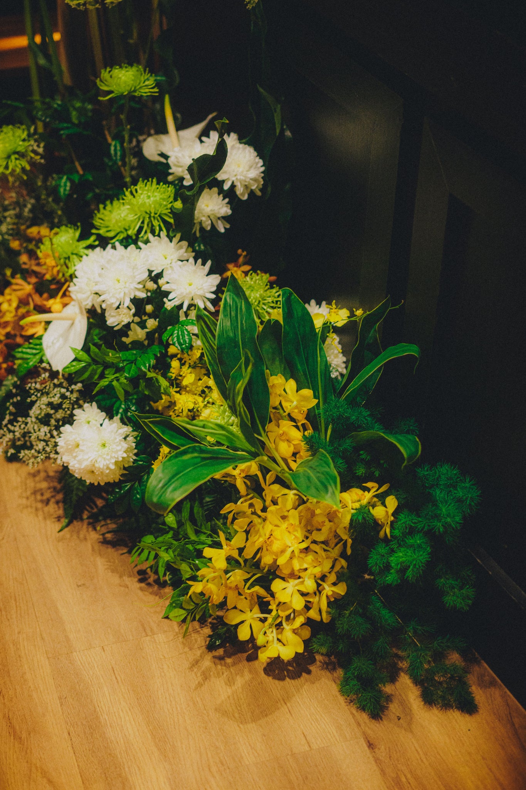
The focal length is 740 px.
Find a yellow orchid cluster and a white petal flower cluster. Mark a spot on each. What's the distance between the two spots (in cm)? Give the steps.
Yellow orchid cluster: pixel (283, 539), depth ≈ 75.9 cm
White petal flower cluster: pixel (233, 167), depth ≈ 92.5 cm
Gap across the image ≈ 43.9 cm
Depth gap = 92.5 − 75.9 = 16.6 cm
Distance = √(gap across the image² + depth gap²) = √(43.9² + 16.6²) = 46.9 cm
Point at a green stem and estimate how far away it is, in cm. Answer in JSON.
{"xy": [127, 141], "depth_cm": 101.9}
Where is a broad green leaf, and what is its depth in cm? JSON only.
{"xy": [240, 347], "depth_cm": 80.4}
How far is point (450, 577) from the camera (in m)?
0.750
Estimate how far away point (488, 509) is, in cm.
78.1
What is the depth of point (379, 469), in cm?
79.7
